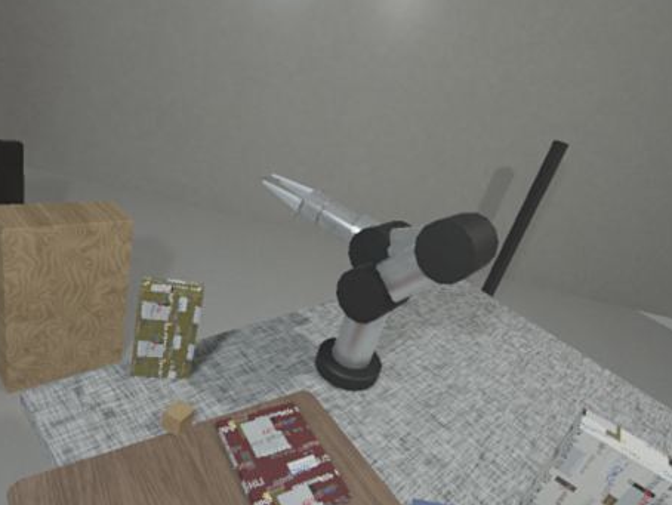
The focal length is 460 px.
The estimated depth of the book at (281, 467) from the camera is 67 cm.
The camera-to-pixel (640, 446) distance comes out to 58 cm.
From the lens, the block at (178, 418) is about 68 cm away.
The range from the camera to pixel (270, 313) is 249 cm.
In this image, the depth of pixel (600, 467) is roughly 57 cm.
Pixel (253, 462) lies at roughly 67 cm from the camera.
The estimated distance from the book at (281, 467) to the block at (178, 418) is 17 cm.
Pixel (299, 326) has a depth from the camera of 102 cm.
